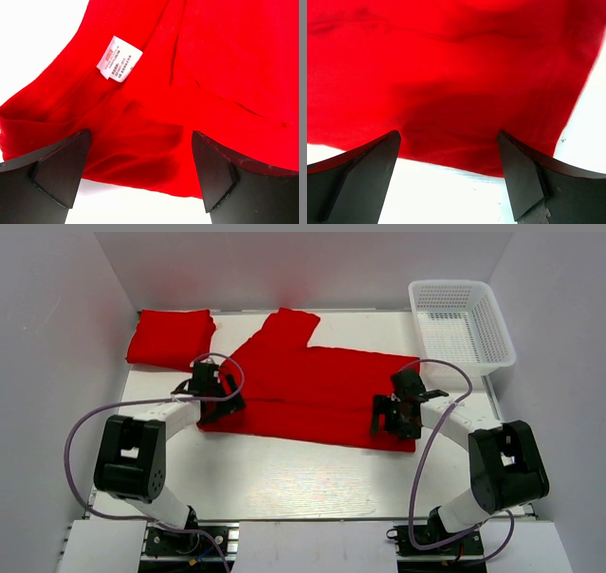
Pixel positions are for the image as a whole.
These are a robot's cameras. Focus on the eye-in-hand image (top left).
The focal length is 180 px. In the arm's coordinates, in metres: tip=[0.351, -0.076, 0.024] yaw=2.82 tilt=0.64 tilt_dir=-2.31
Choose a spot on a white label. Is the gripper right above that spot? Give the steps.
White label: at (119, 58)
Spot straight below the gripper: (137, 131)
Offset right in the picture ≈ -0.012 m
Offset up in the picture ≈ 0.059 m
Picture right, in the arm's axes = (cos(yaw), sin(yaw)) = (cos(2.82), sin(2.82)) = (-0.949, 0.316)
Picture up, in the arm's axes = (-sin(yaw), cos(yaw)) = (-0.316, -0.949)
Move = offset right × picture right + offset up × picture up = -0.012 × (-0.949, 0.316) + 0.059 × (-0.316, -0.949) = (-0.007, -0.060) m
New position = tip + move = (0.351, -0.076) + (-0.007, -0.060) = (0.344, -0.136) m
Distance to move = √((-0.007)² + (-0.060)²) = 0.060 m
Lined up (within 0.02 m)? 0.060 ≥ 0.02, so no
